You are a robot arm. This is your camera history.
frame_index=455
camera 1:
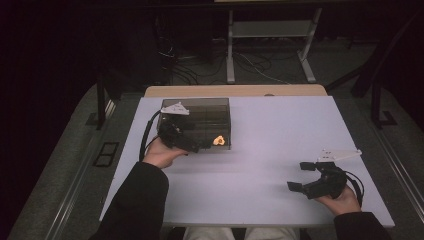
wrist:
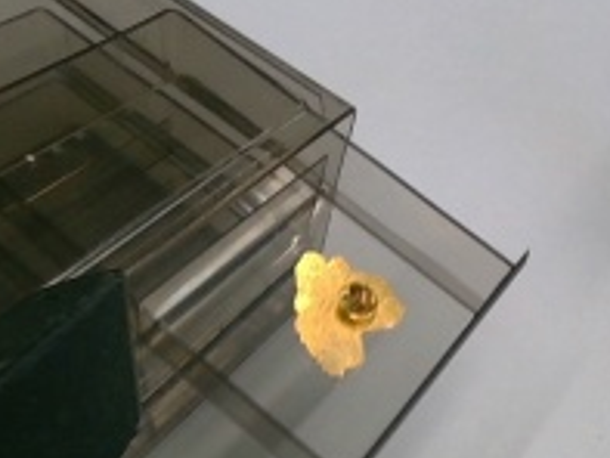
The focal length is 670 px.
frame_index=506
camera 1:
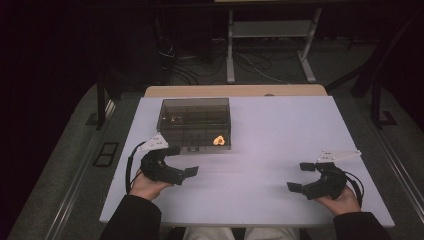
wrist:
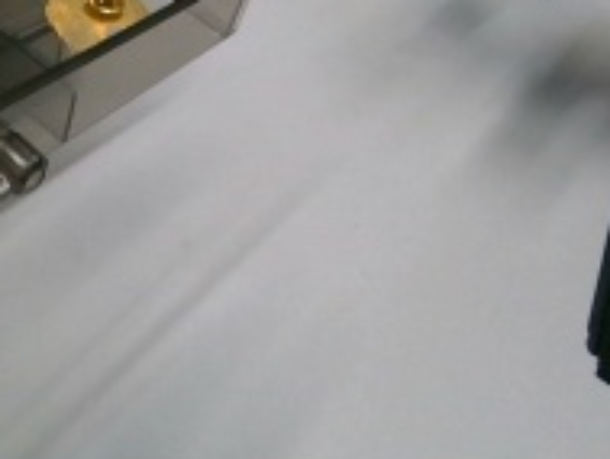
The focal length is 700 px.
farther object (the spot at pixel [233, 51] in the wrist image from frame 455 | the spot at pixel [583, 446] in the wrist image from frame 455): spot at pixel [583, 446] in the wrist image from frame 455
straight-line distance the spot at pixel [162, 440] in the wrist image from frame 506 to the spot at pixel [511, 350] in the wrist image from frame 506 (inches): 5.5
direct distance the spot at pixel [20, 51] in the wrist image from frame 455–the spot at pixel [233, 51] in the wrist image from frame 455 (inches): 3.8
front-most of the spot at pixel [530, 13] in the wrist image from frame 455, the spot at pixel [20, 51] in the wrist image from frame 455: spot at pixel [20, 51] in the wrist image from frame 455
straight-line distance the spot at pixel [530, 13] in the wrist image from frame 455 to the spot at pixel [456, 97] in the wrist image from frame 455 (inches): 4.5
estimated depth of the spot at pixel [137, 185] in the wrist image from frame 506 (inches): 10.1
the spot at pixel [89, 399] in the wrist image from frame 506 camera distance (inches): 8.0
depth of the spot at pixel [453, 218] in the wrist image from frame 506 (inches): 12.3
